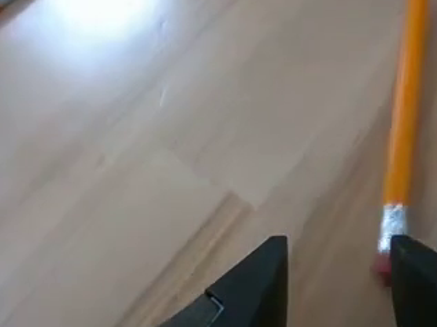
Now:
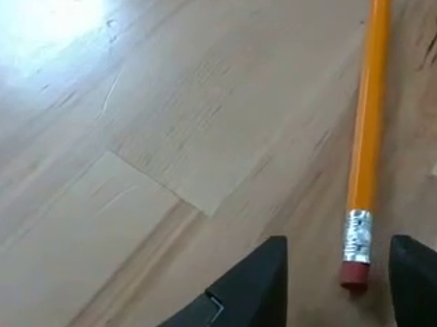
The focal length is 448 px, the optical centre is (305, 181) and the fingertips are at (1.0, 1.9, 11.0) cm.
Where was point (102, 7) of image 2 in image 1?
[154, 8]
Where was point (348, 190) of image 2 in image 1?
[383, 184]
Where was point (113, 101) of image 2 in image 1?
[168, 98]
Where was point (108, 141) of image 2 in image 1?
[165, 136]
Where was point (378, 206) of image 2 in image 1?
[413, 198]
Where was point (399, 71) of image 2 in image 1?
[435, 65]
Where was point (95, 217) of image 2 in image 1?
[156, 207]
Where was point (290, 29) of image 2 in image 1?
[330, 26]
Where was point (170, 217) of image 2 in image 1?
[221, 208]
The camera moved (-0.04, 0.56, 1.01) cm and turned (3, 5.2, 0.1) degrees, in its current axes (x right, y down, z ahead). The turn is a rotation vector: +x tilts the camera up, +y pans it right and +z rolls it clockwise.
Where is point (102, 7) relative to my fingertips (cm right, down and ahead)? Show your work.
Same point in image 1: (154, 8)
Lens distortion: small
Without the rotation = (154, 8) rotated by (-3, -5.2, -0.1) degrees = (110, 29)
Disparity in y = 29 − 7 = 22 px
Pixels from centre = 29 − 181 = -152 px
Depth = (focal length × move down − pixels from centre × move ahead) ÷ disparity = (448 × 0.56 − (-152) × 1.01) ÷ 22 = (250.88 − (-153.52)) ÷ 22 = 404.4 ÷ 22 = 18.4 cm
Right of the camera = (x − centre x) × depth ÷ focal length = (102 − 305) × 18.4 ÷ 448 = -8.3 cm
Down from the camera = (y − centre y) × depth ÷ focal length = (7 − 181) × 18.4 ÷ 448 = -7.1 cm
From the fingertips = (right, down, depth) − fingertips = (-8.3, -7.1, 18.4) − (1.0, 1.9, 11.0) = (-9.3, -9.0, 7.4) cm
Between the fingers? no
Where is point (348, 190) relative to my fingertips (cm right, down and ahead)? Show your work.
Same point in image 1: (383, 184)
Lens distortion: small
Without the rotation = (383, 184) rotated by (-3, -5.2, -0.1) degrees = (342, 207)
Disparity in y = 207 − 190 = 17 px
Pixels from centre = 207 − 181 = 26 px
Depth = (focal length × move down − pixels from centre × move ahead) ÷ disparity = (448 × 0.56 − 26 × 1.01) ÷ 17 = (250.88 − 26.26) ÷ 17 = 224.62 ÷ 17 = 13.2 cm
Right of the camera = (x − centre x) × depth ÷ focal length = (348 − 305) × 13.2 ÷ 448 = 1.3 cm
Down from the camera = (y − centre y) × depth ÷ focal length = (190 − 181) × 13.2 ÷ 448 = 0.3 cm
From the fingertips = (right, down, depth) − fingertips = (1.3, 0.3, 13.2) − (1.0, 1.9, 11.0) = (0.3, -1.6, 2.2) cm
Between the fingers? no
